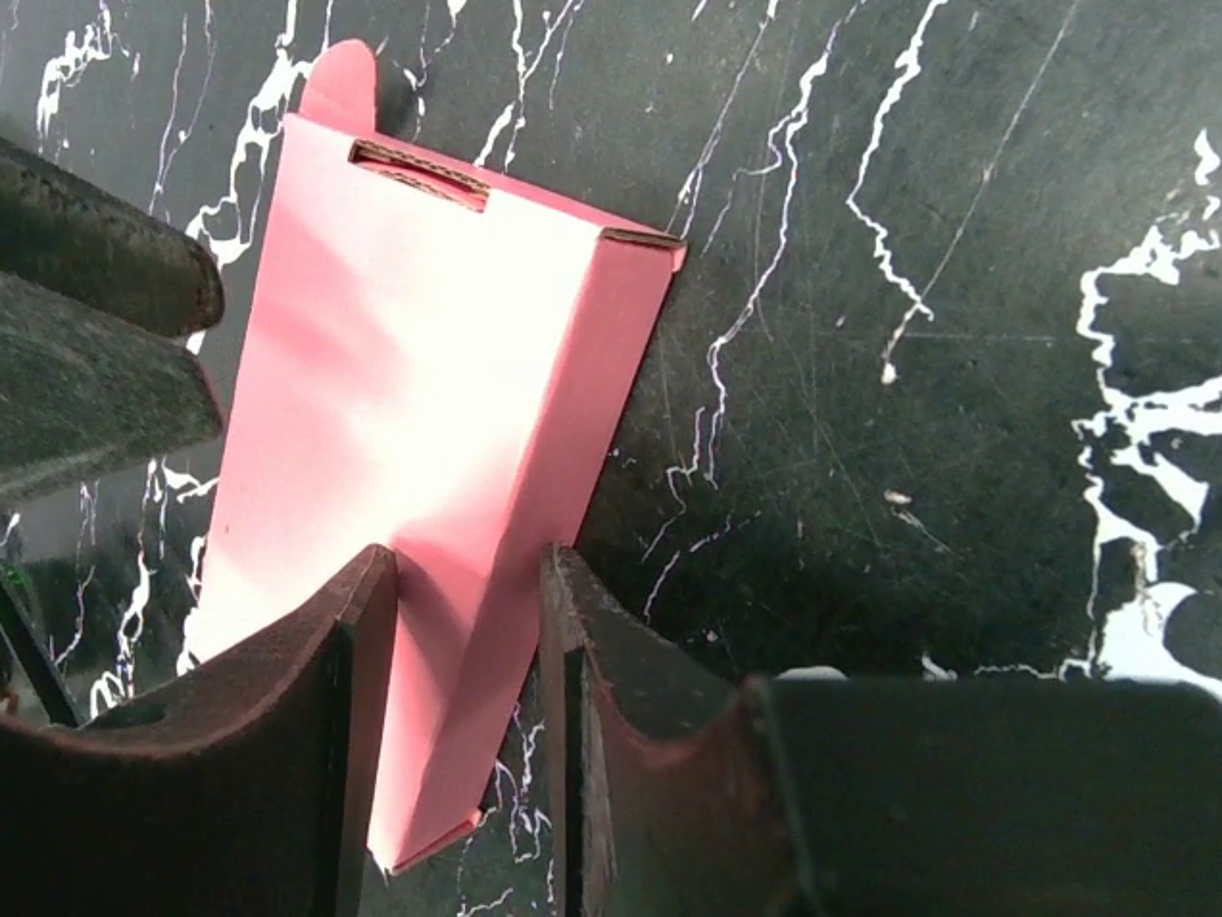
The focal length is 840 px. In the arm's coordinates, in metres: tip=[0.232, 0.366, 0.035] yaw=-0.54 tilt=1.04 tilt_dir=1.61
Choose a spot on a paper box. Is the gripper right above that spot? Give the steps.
Paper box: at (458, 293)
Going straight down, the gripper lands at: (464, 562)
Offset right in the picture: about 0.007 m
Offset up in the picture: about 0.046 m
Picture right, in the arm's axes = (cos(yaw), sin(yaw)) = (cos(-0.54), sin(-0.54)) = (0.858, -0.514)
Picture up, in the arm's axes = (-sin(yaw), cos(yaw)) = (0.514, 0.858)
Move = offset right * picture right + offset up * picture up = 0.007 * (0.858, -0.514) + 0.046 * (0.514, 0.858) = (0.030, 0.036) m
New position = tip + move = (0.232, 0.366) + (0.030, 0.036) = (0.262, 0.402) m
Length of the move = sqrt(0.030^2 + 0.036^2) = 0.047 m
Lined up (within 0.02 m)? 0.047 >= 0.02, so no
